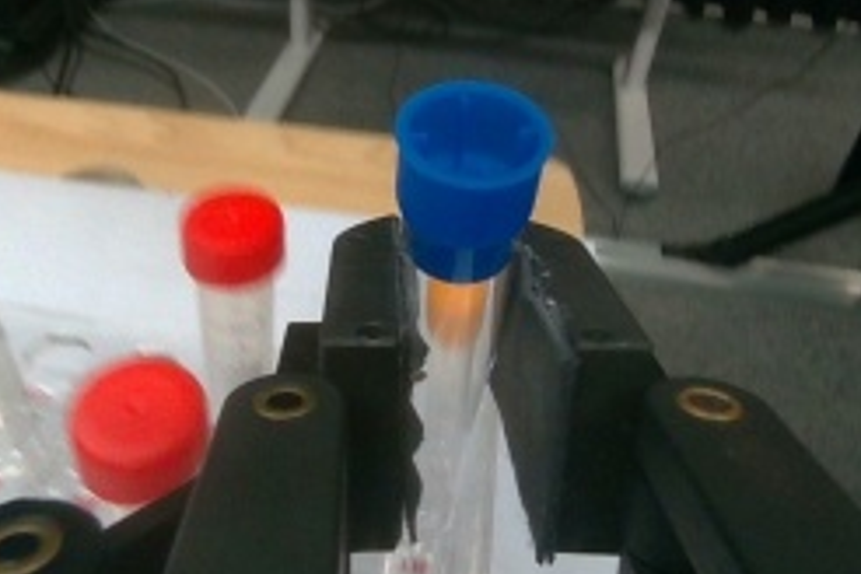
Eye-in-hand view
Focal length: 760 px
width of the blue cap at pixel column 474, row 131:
1.3 cm
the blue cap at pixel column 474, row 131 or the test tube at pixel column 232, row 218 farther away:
the test tube
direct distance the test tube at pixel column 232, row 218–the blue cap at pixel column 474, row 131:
8.6 cm
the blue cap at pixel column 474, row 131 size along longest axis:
2.0 cm
